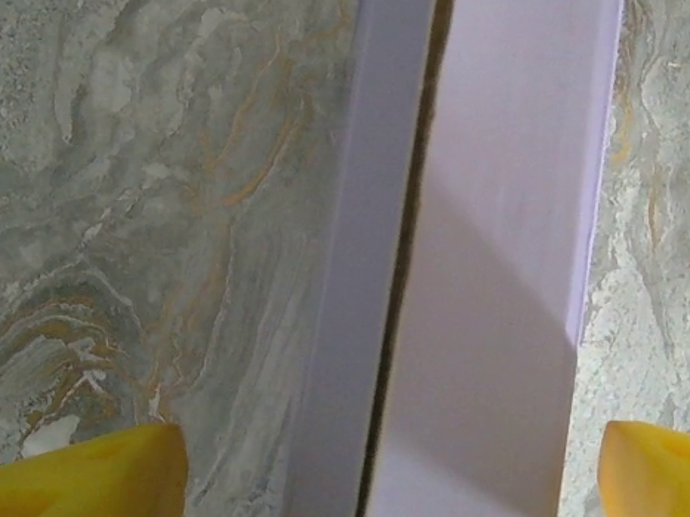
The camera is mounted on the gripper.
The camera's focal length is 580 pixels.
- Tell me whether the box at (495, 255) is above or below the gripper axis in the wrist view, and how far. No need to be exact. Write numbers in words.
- Three centimetres up
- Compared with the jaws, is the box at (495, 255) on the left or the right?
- Right
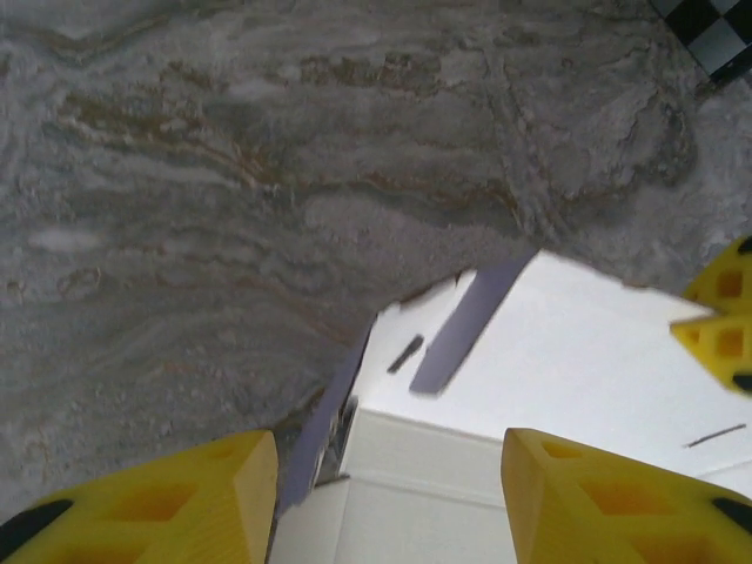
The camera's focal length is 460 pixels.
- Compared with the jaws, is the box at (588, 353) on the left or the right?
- Right
